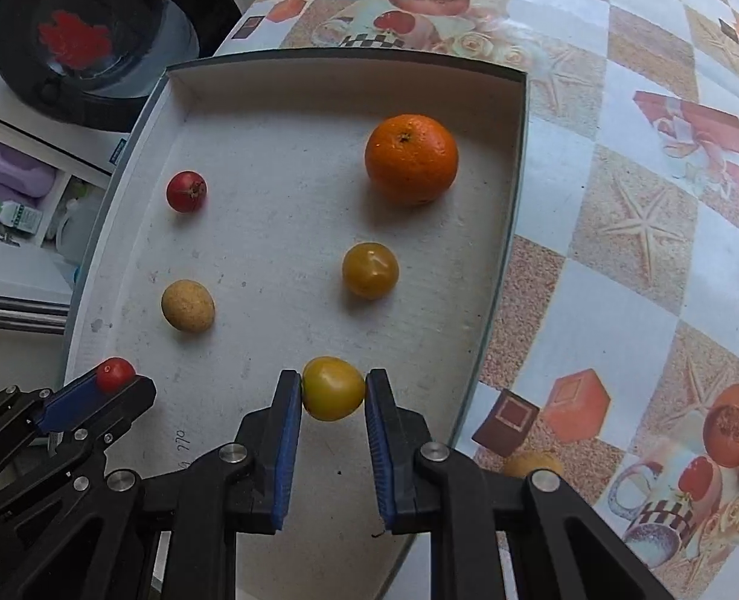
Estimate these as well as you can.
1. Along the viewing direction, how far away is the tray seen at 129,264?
About 197 millimetres.
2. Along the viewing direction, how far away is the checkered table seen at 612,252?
About 139 millimetres.
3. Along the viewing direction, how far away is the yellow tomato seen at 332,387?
About 114 millimetres.
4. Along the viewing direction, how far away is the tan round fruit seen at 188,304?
About 155 millimetres.
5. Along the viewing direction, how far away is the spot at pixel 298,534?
About 150 millimetres.
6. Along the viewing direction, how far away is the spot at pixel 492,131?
About 155 millimetres.
